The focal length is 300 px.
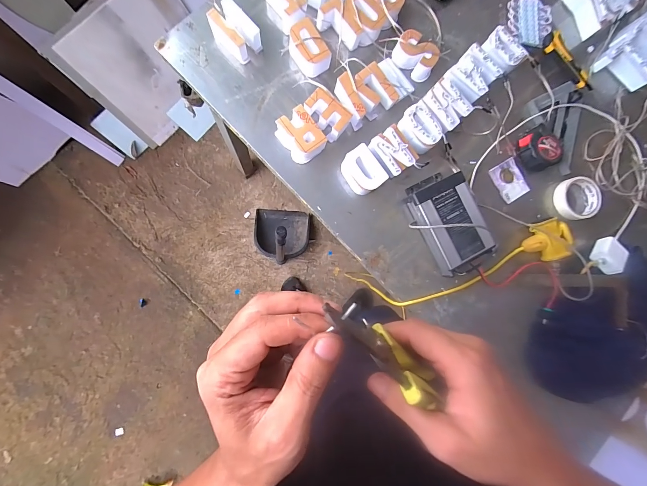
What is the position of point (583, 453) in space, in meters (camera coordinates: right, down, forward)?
(0.505, 0.410, 0.585)

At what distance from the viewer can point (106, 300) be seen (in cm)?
126.3

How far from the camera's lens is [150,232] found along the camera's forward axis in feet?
4.25

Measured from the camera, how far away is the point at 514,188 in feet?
2.18

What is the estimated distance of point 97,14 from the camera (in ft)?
3.38

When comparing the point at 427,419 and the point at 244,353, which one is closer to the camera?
the point at 244,353

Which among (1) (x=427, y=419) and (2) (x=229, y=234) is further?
(2) (x=229, y=234)

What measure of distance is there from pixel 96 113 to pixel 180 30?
2.839 feet

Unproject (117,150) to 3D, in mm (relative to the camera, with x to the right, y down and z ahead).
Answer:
(-869, -392, 1270)

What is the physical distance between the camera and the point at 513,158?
0.67m

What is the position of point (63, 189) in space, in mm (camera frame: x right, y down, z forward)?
(-1092, -225, 1262)

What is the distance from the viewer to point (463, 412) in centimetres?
19.2

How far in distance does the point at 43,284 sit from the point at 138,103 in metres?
0.84

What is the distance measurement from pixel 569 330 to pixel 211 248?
1236mm

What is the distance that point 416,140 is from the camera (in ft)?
1.96

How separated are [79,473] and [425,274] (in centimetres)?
158.5

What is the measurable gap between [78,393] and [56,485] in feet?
1.19

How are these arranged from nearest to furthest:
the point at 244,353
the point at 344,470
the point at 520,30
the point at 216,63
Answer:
the point at 244,353 < the point at 344,470 < the point at 216,63 < the point at 520,30

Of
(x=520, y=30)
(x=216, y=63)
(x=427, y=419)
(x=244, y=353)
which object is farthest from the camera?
(x=520, y=30)

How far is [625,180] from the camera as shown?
0.75 m

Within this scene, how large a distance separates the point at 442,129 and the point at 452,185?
117 mm

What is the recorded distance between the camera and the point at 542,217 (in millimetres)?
672

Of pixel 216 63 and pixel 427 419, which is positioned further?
pixel 216 63
